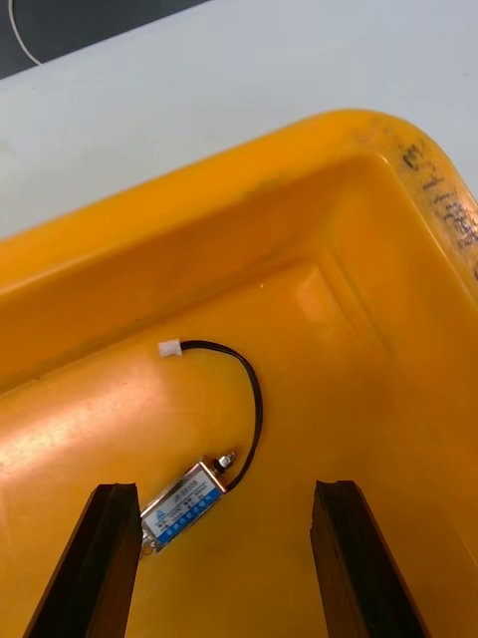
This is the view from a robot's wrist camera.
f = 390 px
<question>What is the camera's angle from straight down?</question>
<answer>14°</answer>
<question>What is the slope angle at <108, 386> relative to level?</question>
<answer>0°</answer>
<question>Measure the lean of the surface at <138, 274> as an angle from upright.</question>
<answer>2°</answer>
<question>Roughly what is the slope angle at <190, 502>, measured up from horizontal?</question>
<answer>3°</answer>
